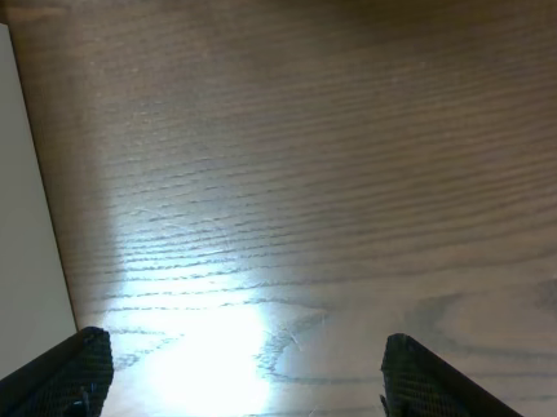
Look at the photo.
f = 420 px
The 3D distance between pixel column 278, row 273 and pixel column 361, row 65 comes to 118mm.
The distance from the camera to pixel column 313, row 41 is 207mm.
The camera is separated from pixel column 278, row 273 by 238mm.
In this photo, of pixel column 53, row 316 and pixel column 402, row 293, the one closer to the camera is pixel column 53, row 316.
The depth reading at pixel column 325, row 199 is 229mm.
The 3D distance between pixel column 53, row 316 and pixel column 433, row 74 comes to 233mm.
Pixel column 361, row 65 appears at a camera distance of 212mm.
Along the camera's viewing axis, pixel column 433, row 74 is 216mm out.
